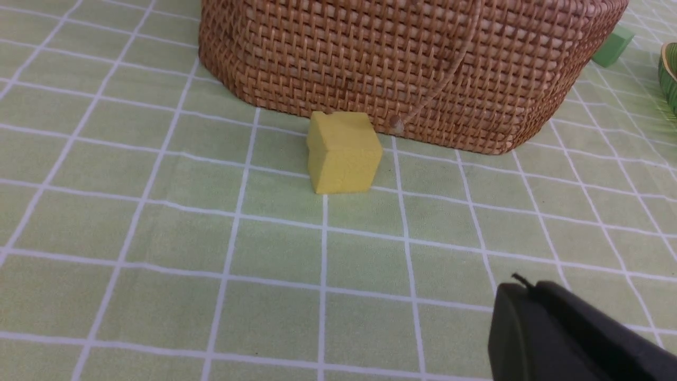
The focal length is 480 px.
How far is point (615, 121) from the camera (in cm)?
41.8
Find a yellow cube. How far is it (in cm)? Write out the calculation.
Location: (344, 144)
Edges: (344, 112), (344, 192)
Apparent size = 192 - 112 = 80 px
Real size ~ 4.8 cm
Depth = focal length * real size / apparent size = 480 * 4.8 / 80 = 28.8 cm
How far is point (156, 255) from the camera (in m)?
0.227
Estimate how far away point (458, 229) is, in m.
0.299
